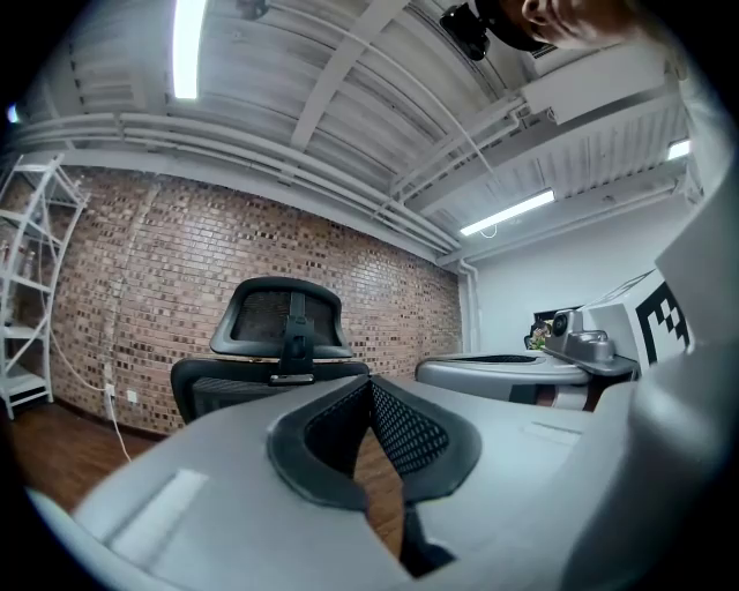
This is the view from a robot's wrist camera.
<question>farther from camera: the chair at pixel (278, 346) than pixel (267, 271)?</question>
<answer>nope</answer>
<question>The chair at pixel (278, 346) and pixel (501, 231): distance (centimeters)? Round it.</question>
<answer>approx 304 centimeters</answer>
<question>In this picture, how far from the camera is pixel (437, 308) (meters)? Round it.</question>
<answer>2.81 meters from the camera.</answer>
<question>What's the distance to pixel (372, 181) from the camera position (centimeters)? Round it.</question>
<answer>Somewhere near 199 centimeters.</answer>
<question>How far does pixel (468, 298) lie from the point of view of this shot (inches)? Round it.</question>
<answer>I'd say 127 inches.</answer>
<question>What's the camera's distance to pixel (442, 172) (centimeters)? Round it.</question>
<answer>Its depth is about 149 centimeters.</answer>
